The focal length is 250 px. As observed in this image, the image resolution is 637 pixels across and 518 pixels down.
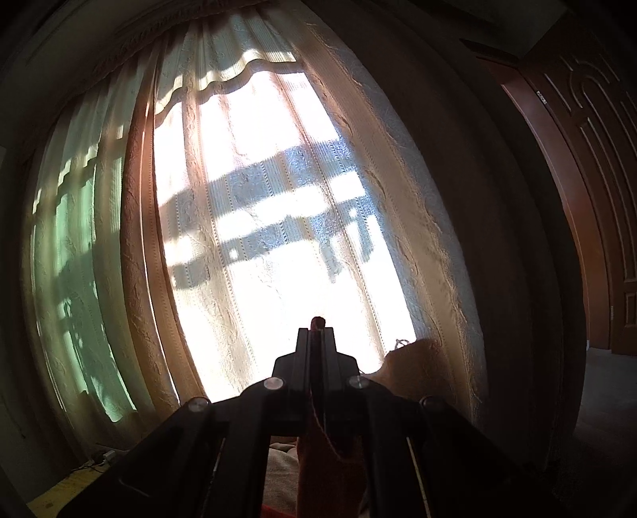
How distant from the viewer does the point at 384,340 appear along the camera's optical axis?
57.6 centimetres

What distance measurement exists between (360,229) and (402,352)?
328 millimetres

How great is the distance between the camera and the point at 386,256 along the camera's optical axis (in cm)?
58.7

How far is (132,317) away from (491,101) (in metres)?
1.183

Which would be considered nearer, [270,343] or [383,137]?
[383,137]

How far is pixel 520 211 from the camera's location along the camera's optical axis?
0.486m

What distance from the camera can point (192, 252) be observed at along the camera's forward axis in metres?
0.515

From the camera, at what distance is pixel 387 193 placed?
54.2cm

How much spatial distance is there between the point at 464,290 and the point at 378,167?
33.9 cm

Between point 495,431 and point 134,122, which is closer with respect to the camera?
point 495,431

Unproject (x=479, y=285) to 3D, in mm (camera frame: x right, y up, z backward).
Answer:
(368, -32, -454)

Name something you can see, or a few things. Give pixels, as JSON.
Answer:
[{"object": "red sweater", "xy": [331, 458]}, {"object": "bright window", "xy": [279, 199]}]

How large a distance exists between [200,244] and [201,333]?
21.0cm

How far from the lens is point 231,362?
0.536 m

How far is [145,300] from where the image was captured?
1.587 ft

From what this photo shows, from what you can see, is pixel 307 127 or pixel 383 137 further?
pixel 307 127

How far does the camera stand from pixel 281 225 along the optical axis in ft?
1.841

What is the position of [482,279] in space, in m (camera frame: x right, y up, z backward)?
(0.383, -0.019, -0.461)
